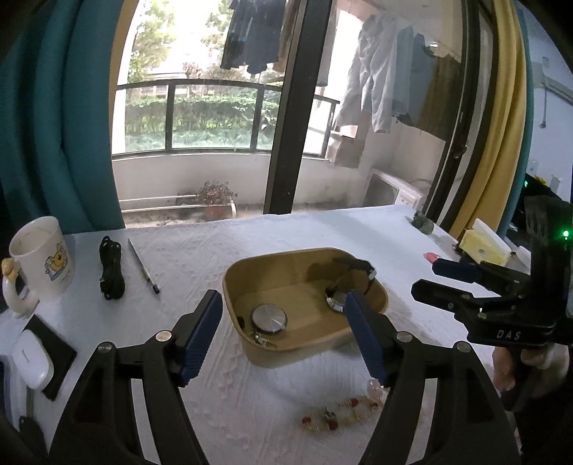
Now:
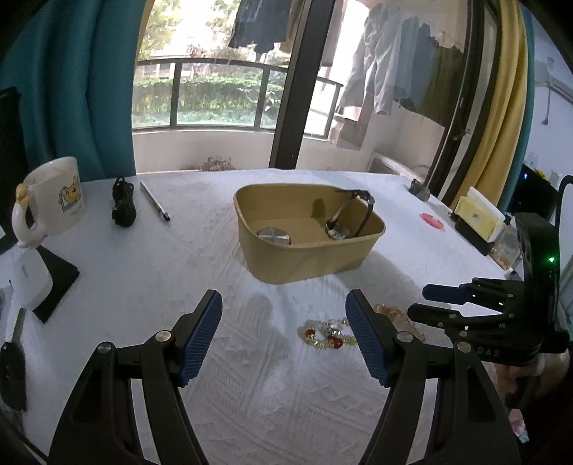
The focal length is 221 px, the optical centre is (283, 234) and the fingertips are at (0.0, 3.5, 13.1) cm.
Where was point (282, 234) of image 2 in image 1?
[277, 312]
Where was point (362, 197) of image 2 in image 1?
[364, 269]
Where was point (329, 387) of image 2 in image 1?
[324, 463]
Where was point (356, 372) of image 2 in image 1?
[351, 449]
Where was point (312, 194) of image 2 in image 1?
[310, 259]
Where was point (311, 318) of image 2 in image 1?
[308, 403]
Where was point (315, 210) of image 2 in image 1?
[312, 273]
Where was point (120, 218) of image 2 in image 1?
[108, 290]
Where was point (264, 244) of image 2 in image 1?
[256, 347]
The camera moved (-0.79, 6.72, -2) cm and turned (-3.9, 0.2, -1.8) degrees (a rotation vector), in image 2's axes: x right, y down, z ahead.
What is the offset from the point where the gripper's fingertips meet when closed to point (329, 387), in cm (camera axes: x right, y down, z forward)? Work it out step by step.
In image 1: (324, 463)
Lens distortion: too large to triangulate
Depth by eye ≈ 13.5 cm
Right of the camera ≈ 3.5 cm
Down from the camera ≈ 11.6 cm
From the fingertips = (right, down, depth) - fingertips = (3.5, 11.6, 13.5) - (0.0, 3.5, 13.1) = (3.5, 8.1, 0.4) cm
Between the fingers? no
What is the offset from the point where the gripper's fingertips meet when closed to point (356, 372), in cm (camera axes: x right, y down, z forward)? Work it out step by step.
In image 1: (351, 449)
Lens distortion: too large to triangulate
Depth by eye ≈ 14.7 cm
Right of the camera ≈ 6.0 cm
Down from the camera ≈ 11.2 cm
From the fingertips = (right, down, depth) - fingertips = (6.0, 11.2, 14.7) - (0.0, 3.5, 13.1) = (6.0, 7.7, 1.6) cm
Between the fingers? no
